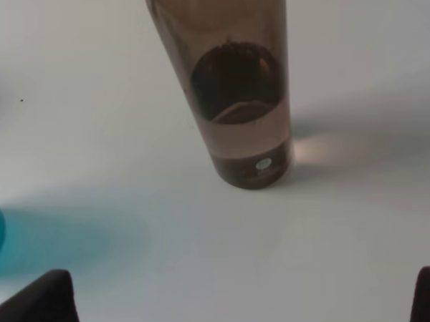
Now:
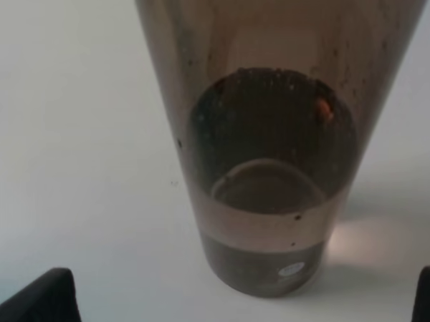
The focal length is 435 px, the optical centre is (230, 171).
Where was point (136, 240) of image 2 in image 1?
[170, 165]
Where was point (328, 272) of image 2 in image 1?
[296, 170]
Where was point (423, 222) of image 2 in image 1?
[360, 132]
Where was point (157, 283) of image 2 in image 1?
[186, 189]
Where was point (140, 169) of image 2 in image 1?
[167, 120]
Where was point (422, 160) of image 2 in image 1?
[361, 90]
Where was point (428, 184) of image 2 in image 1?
[365, 106]
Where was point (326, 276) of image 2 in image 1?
[295, 173]
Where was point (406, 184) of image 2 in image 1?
[349, 108]
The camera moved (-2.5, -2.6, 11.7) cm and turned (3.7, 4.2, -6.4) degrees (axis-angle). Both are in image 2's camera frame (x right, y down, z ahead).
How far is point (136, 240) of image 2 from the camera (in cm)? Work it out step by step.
Same point in image 1: (170, 165)
Lens distortion: small
With the camera's turn undone = (170, 165) rotated by (-3.7, -4.2, 6.4) degrees = (137, 185)
Disparity in y = 185 − 240 = -55 px
Pixels from centre = 185 − 171 = 14 px
Depth = (focal length × move down − pixels from centre × move ahead) ÷ disparity = (435 × (-2.6) − 14 × 11.7) ÷ (-55) = (-1131 − 163.8) ÷ (-55) = -1294.8 ÷ (-55) = 23.5 cm
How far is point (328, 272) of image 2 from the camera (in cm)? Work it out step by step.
Same point in image 1: (296, 170)
Lens distortion: small
With the camera's turn undone = (296, 170) rotated by (-3.7, -4.2, 6.4) degrees = (262, 204)
Disparity in y = 204 − 272 = -68 px
Pixels from centre = 204 − 171 = 33 px
Depth = (focal length × move down − pixels from centre × move ahead) ÷ disparity = (435 × (-2.6) − 33 × 11.7) ÷ (-68) = (-1131 − 386.1) ÷ (-68) = -1517.1 ÷ (-68) = 22.3 cm
